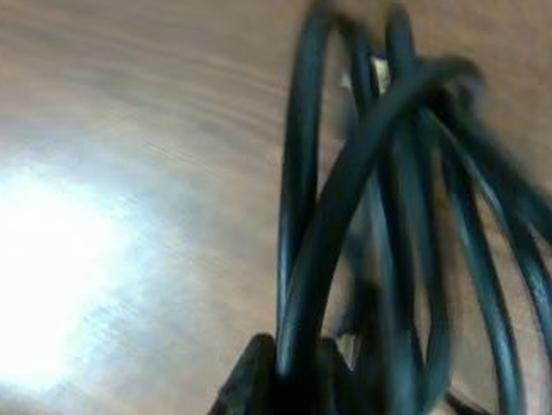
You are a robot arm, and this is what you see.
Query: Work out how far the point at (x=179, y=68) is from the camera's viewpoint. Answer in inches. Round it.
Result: around 11in
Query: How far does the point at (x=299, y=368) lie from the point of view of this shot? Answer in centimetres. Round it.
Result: around 8cm
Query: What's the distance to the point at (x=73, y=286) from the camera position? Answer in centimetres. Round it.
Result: around 33cm
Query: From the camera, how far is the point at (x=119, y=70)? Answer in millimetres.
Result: around 300mm
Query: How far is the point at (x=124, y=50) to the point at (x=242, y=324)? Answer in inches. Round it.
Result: around 6in
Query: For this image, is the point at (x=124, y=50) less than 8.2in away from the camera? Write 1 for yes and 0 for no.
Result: 0
